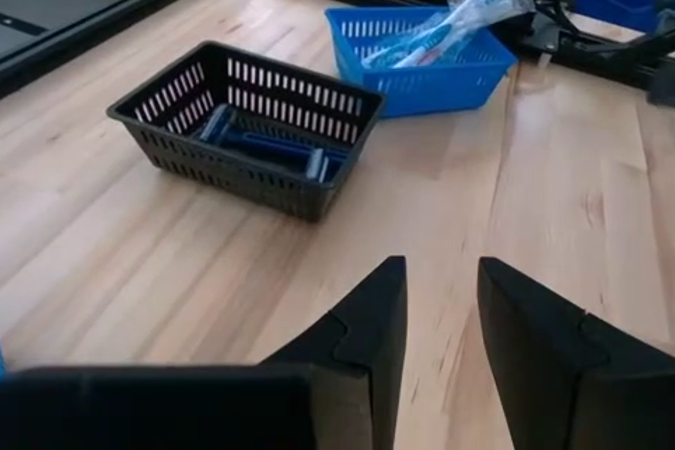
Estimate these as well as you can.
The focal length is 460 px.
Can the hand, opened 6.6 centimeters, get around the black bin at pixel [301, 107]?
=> no
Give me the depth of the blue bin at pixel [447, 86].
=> 40 centimeters
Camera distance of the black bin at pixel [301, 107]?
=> 36 centimeters
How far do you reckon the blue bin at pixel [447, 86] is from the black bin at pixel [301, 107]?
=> 13 centimeters
